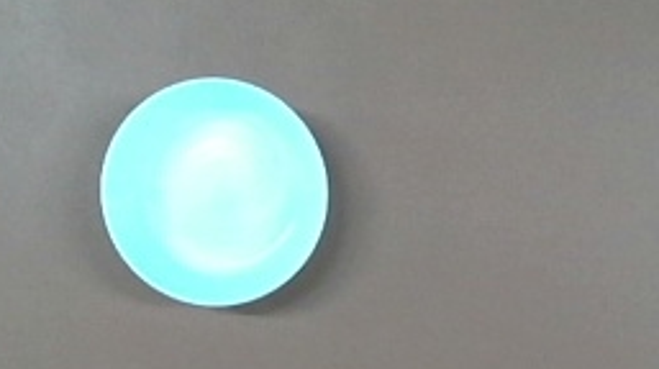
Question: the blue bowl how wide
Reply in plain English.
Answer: roughly 12.5 cm

